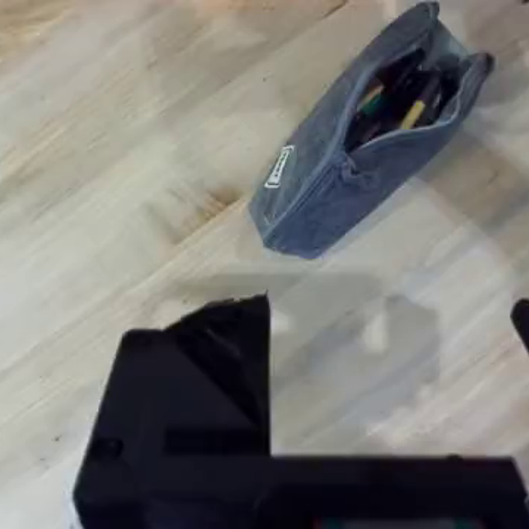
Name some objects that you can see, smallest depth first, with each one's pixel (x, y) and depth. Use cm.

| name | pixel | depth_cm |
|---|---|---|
| gray pencil case | [318, 188] | 38.9 |
| pen | [425, 105] | 44.8 |

